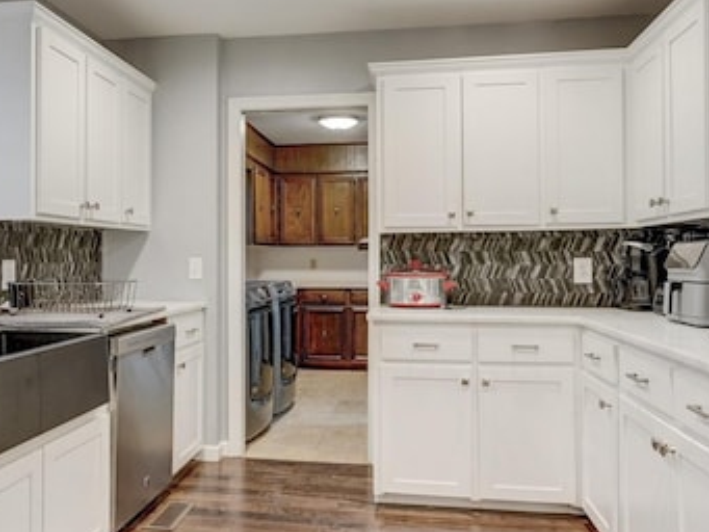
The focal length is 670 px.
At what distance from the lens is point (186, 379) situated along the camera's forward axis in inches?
138

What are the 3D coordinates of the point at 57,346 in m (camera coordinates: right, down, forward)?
(-0.97, 0.26, 2.06)

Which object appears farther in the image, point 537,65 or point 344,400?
point 344,400

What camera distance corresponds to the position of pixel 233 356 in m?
3.89

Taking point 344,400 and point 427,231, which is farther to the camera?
point 344,400

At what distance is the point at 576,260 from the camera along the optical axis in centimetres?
383

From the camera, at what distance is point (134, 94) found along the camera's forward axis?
356 centimetres

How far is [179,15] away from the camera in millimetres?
3557

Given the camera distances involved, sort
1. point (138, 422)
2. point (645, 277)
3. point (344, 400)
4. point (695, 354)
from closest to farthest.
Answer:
point (695, 354) < point (138, 422) < point (645, 277) < point (344, 400)

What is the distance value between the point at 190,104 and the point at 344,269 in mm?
3852

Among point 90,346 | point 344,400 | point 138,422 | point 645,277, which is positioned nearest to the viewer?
point 90,346

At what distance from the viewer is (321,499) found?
3214mm

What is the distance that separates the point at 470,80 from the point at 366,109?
0.66m

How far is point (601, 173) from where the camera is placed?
3509 millimetres

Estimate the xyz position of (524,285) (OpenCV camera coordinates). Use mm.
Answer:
(928, 115, 3867)

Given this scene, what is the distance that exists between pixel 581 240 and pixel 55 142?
9.08 ft

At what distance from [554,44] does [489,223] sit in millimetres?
1085

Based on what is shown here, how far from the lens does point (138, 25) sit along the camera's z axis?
12.1 feet

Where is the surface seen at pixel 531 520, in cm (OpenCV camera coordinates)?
(78, 114, 308)

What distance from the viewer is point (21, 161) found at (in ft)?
8.53

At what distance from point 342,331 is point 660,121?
4.57m

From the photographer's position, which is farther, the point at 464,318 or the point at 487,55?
the point at 487,55

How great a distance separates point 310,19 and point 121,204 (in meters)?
1.44
